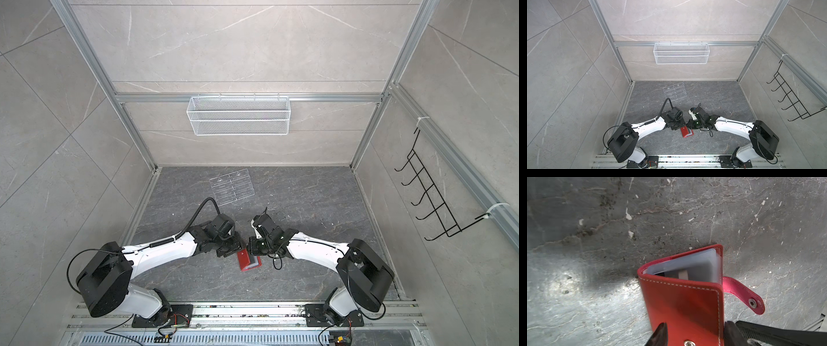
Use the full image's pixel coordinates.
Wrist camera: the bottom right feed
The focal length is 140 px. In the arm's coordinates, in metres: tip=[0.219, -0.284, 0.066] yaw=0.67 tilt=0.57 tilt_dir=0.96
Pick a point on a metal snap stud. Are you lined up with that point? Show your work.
Metal snap stud: pixel (689, 345)
Going straight down, the gripper lands at: (689, 326)
Gap right in the image ≈ 0.001 m
Gap up in the image ≈ -0.020 m
Image right, in the arm's axes = (cos(yaw), sin(yaw)) = (cos(0.67), sin(0.67)) = (0.784, 0.621)
Image up, in the arm's axes = (-sin(yaw), cos(yaw)) = (-0.621, 0.784)
Move = gap right × image right + gap up × image up = 0.001 × (0.784, 0.621) + (-0.020) × (-0.621, 0.784) = (0.013, -0.015) m
Target = tip + move = (0.219, -0.284) + (0.013, -0.015) = (0.232, -0.299) m
Distance to move = √(0.013² + (-0.015)²) = 0.01985 m
Lined up (within 0.02 m)? 0.01985 < 0.02, so yes
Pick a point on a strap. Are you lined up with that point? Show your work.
Strap: pixel (742, 293)
Going straight down, the gripper lands at: (689, 326)
Gap right in the image ≈ 0.076 m
Gap up in the image ≈ -0.010 m, after correcting for the viewing angle (in raw pixels, the point is above the landing spot)
Image right, in the arm's axes = (cos(yaw), sin(yaw)) = (cos(0.67), sin(0.67)) = (0.784, 0.621)
Image up, in the arm's axes = (-sin(yaw), cos(yaw)) = (-0.621, 0.784)
Move = gap right × image right + gap up × image up = 0.076 × (0.784, 0.621) + (-0.010) × (-0.621, 0.784) = (0.066, 0.039) m
Target = tip + move = (0.219, -0.284) + (0.066, 0.039) = (0.285, -0.245) m
Distance to move = √(0.066² + 0.039²) = 0.077 m
Lined up (within 0.02 m)? 0.077 ≥ 0.02, so no
